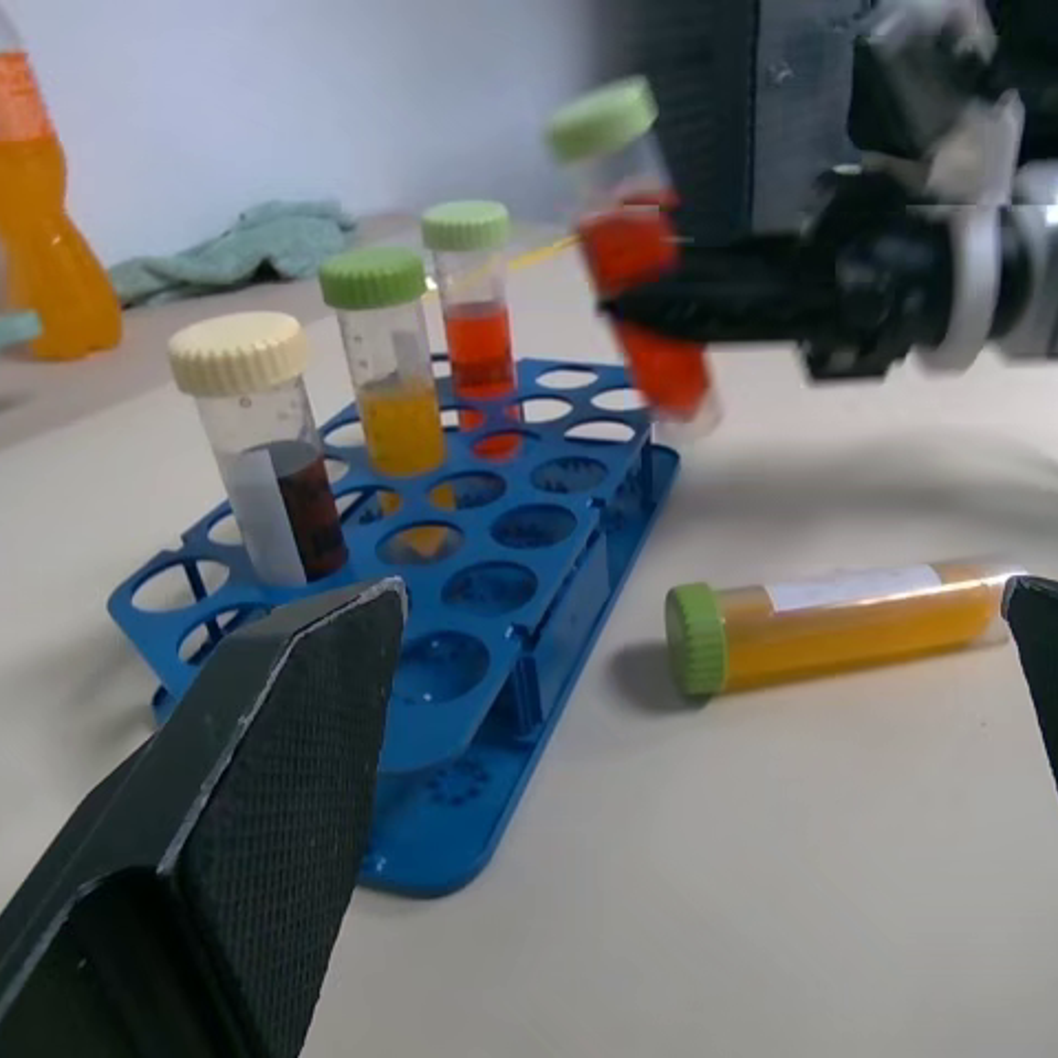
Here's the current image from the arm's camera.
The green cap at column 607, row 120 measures 20 mm across.
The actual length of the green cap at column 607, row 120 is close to 37 mm.
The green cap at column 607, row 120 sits 278 mm from the camera.
